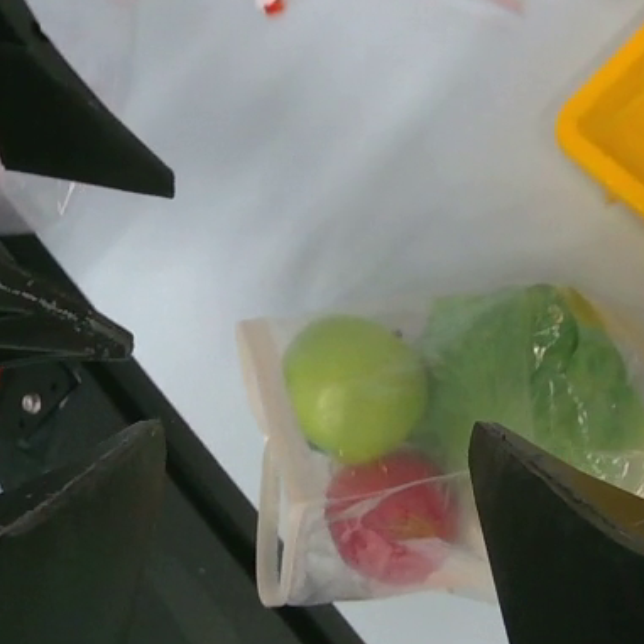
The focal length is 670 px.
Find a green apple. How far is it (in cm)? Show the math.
Position in the image: (354, 381)
Edges: (294, 342), (409, 431)
Apparent size = sqrt((409 - 294)^2 + (431 - 342)^2) = 145 px
Actual size ≈ 8.1 cm
Depth = focal length * actual size / apparent size = 670 * 8.1 / 145 = 37.4 cm
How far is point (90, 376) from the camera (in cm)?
50.7
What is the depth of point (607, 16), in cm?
41.9
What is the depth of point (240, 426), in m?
0.481
